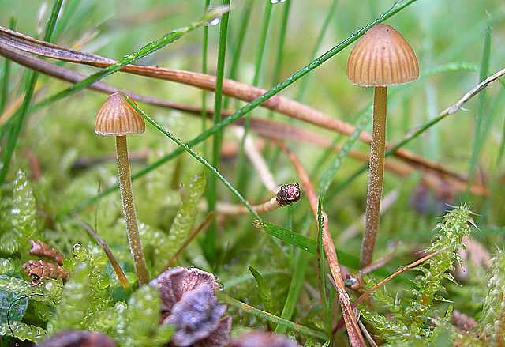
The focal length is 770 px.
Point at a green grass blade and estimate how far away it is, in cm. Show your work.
Position in the image: (132, 58)
Opposite edges: (32, 108), (228, 9)
Apparent size = sqrt((228 - 32)^2 + (108 - 9)^2) = 220 px
True size ≈ 3.6 cm
Distance from the camera = focal length * true size / apparent size = 770 * 3.6 / 220 = 12.6 cm
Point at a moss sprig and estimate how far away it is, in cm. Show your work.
Position in the image: (425, 288)
Opposite edges: (390, 343), (468, 209)
Apparent size = sqrt((468 - 390)^2 + (343 - 209)^2) = 155 px
True size ≈ 2.7 cm
Distance from the camera = focal length * true size / apparent size = 770 * 2.7 / 155 = 13.4 cm
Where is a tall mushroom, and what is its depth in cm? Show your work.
Position in the image: (378, 73)
Opposite edges: (368, 263), (383, 24)
Apparent size = sqrt((383 - 368)^2 + (263 - 24)^2) = 239 px
True size ≈ 3.8 cm
Distance from the camera = focal length * true size / apparent size = 770 * 3.8 / 239 = 12.2 cm
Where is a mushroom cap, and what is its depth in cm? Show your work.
Position in the image: (382, 59)
Opposite edges: (347, 62), (415, 56)
Apparent size = sqrt((415 - 347)^2 + (62 - 56)^2) = 68 px
True size ≈ 1.1 cm
Distance from the camera = focal length * true size / apparent size = 770 * 1.1 / 68 = 12.5 cm
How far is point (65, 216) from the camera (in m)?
0.172
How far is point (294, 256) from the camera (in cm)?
15.3
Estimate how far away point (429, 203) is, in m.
0.206
